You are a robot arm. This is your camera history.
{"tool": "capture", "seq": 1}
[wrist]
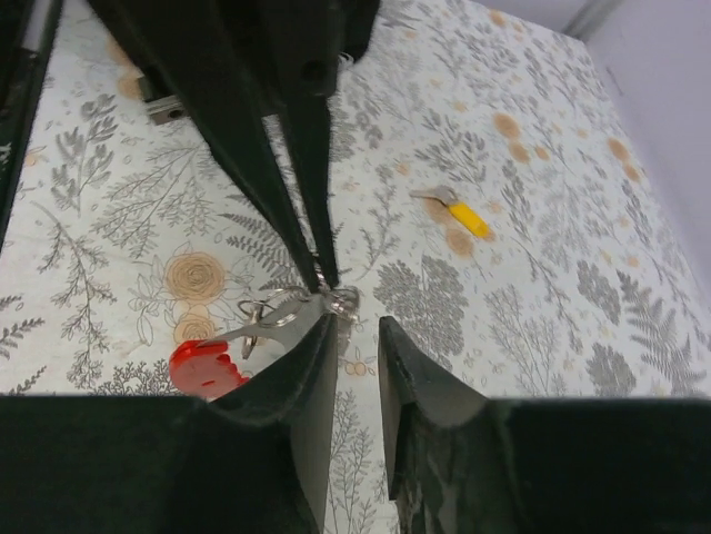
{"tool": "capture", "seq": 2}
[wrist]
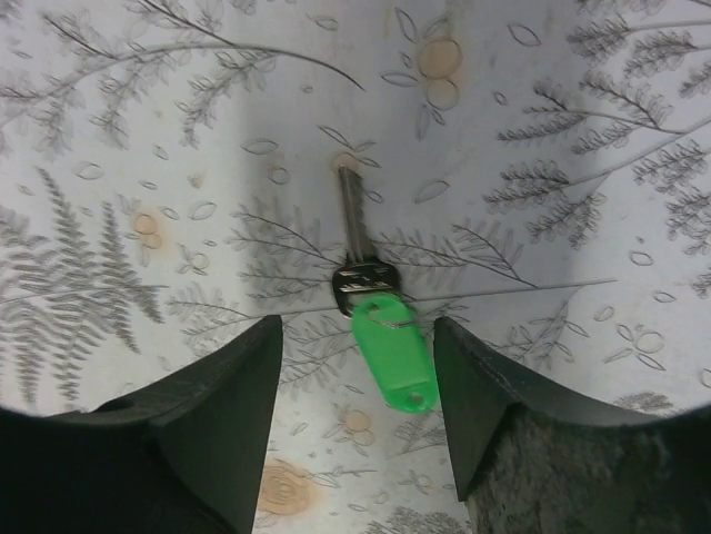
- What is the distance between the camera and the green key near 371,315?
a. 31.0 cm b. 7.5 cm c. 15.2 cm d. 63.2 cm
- c
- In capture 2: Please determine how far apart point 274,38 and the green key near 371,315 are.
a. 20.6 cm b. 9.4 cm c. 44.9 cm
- b
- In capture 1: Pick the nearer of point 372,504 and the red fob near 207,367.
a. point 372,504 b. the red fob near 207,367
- b
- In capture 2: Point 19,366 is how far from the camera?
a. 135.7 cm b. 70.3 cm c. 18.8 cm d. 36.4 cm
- c
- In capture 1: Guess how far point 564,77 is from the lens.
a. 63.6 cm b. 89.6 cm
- a
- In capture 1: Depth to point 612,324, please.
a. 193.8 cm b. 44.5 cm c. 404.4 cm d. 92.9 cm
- b
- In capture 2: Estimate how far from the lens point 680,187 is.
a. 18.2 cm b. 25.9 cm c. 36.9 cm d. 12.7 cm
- d
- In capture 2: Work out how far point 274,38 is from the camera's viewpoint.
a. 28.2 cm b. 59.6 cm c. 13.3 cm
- c
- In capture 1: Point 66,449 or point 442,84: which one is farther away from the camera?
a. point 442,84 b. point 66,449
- a
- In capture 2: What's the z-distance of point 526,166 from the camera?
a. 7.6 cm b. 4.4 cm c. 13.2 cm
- c
